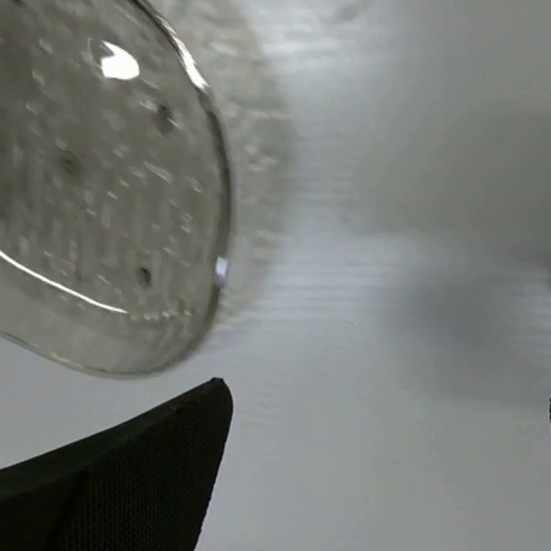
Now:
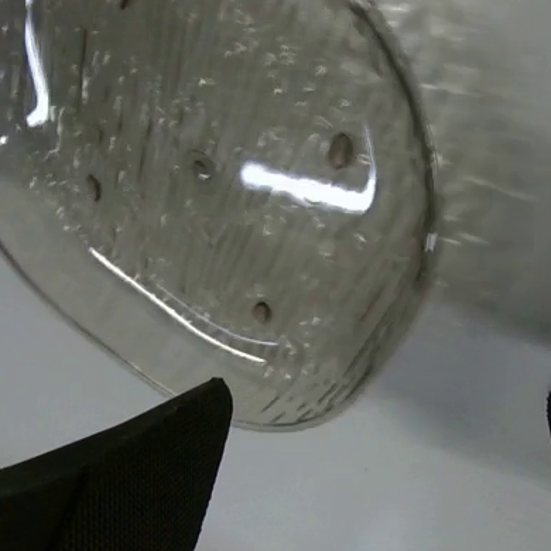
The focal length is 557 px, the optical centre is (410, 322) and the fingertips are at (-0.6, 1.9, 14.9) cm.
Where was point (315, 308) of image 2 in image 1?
[180, 262]
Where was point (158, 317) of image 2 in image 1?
[64, 310]
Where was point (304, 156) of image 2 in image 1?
[140, 135]
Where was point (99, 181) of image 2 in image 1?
out of view
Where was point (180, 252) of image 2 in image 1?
[69, 245]
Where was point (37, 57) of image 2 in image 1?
out of view
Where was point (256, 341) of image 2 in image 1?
[144, 307]
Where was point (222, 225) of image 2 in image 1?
[96, 211]
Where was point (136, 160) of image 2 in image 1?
[19, 174]
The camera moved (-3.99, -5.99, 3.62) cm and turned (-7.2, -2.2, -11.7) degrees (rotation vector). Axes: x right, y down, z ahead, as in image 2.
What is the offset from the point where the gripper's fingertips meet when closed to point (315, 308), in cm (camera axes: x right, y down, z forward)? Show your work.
In image 1: (180, 262)
Lens distortion: small
Without the rotation = (180, 262) rotated by (7.2, 2.2, 11.7) degrees = (223, 147)
Shift in y = 147 - 308 = -161 px
Pixels from centre = 147 - 322 = -175 px
Depth = (focal length * move down - pixels from centre * move ahead) / shift = (557 * (-5.99) - (-175) * 3.62) / (-161) = (-3336.43 - (-633.5)) / (-161) = -2702.93 / (-161) = 16.8 cm
Right of the camera = (x - centre x) * depth / focal length = (315 - 410) * 16.8 / 557 = -2.9 cm
Down from the camera = (y - centre y) * depth / focal length = (308 - 322) * 16.8 / 557 = -0.4 cm
Offset = (right, down, depth) - fingertips = (-2.9, -0.4, 16.8) - (-0.6, 1.9, 14.9) = (-2.3, -2.3, 1.9) cm
Between the fingers? no
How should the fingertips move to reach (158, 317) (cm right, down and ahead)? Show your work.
In image 1: (64, 310)
Lens distortion: small
Without the rotation = (64, 310) rotated by (7.2, 2.2, 11.7) degrees = (103, 173)
Shift in y = 173 - 317 = -144 px
Pixels from centre = 173 - 322 = -149 px
Depth = (focal length * move down - pixels from centre * move ahead) / shift = (557 * (-5.99) - (-149) * 3.62) / (-144) = (-3336.43 - (-539.38)) / (-144) = -2797.05 / (-144) = 19.4 cm
Right of the camera = (x - centre x) * depth / focal length = (158 - 410) * 19.4 / 557 = -8.8 cm
Down from the camera = (y - centre y) * depth / focal length = (317 - 322) * 19.4 / 557 = -0.2 cm
Offset = (right, down, depth) - fingertips = (-8.8, -0.2, 19.4) - (-0.6, 1.9, 14.9) = (-8.2, -2.1, 4.5) cm
Between the fingers? no
